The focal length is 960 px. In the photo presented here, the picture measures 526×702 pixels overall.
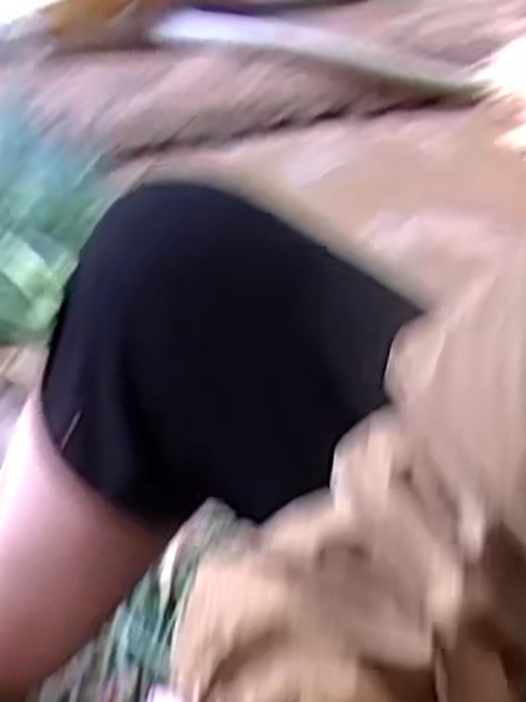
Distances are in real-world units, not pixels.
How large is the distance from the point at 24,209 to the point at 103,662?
21.25 inches

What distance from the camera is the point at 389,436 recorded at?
38.1 cm

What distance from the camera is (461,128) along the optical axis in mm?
1469

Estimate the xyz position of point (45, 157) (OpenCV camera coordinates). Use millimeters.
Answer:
(-302, -263, 1352)

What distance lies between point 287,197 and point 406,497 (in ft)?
3.495

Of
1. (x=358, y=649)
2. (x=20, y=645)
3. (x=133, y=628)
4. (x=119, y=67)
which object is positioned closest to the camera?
(x=358, y=649)

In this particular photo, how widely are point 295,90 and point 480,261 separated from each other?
1.192ft

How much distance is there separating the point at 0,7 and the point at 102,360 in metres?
1.159

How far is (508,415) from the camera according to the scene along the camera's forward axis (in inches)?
12.09

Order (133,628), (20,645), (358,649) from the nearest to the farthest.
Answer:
1. (358,649)
2. (20,645)
3. (133,628)

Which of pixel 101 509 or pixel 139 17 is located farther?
pixel 139 17

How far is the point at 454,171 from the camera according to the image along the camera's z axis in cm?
146.1

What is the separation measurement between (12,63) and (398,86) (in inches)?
22.08

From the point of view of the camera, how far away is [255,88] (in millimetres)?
1412

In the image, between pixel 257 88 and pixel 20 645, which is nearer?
pixel 20 645

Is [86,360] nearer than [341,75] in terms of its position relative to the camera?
Yes

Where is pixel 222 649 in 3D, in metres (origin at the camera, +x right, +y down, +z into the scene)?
(-0.015, 0.108, 0.339)

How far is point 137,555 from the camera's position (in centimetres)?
61.5

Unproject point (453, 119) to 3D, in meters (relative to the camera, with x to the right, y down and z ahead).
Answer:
(0.274, -0.330, 1.465)

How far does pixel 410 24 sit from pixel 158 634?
1139 millimetres

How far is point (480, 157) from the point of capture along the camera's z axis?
1.471 metres

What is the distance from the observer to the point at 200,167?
136.1cm

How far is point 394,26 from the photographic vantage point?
62.93 inches
